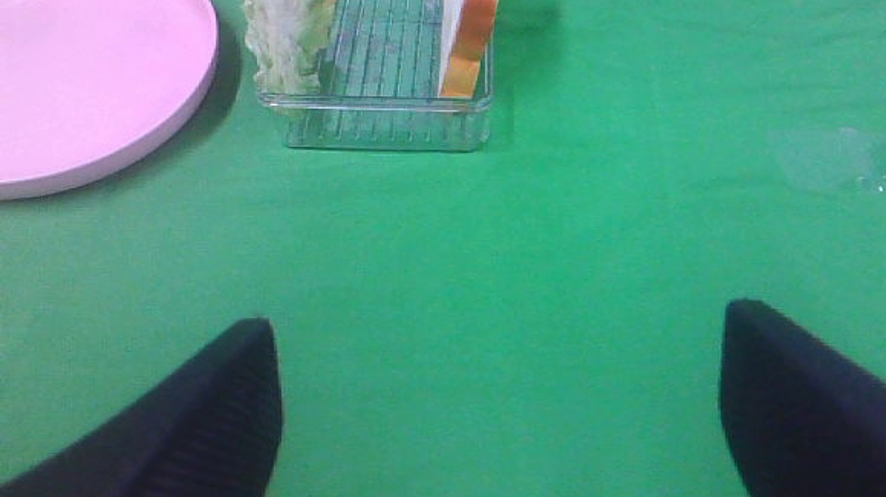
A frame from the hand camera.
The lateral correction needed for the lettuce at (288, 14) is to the left.
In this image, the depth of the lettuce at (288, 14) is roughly 45.6 centimetres.
